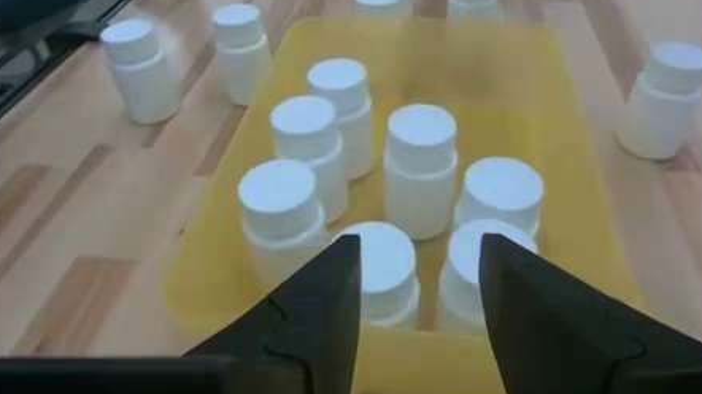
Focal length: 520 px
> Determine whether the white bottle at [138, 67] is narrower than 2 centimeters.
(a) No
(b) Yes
a
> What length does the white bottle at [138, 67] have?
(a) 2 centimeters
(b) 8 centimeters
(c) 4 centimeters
b
